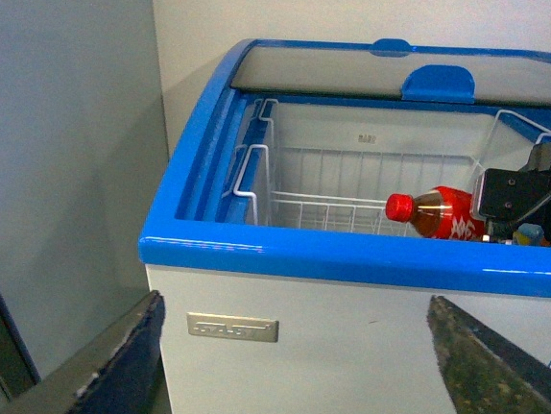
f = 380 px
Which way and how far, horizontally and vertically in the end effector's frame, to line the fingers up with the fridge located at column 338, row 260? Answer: Right: 4.1cm and down: 7.2cm
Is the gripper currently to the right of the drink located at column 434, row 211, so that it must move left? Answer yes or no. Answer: No
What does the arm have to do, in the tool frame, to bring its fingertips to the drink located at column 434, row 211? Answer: Right: 16.2cm, down: 10.5cm and forward: 25.4cm
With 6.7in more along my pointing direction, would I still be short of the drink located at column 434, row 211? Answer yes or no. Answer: Yes
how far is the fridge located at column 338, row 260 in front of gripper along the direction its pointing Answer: 12.4cm
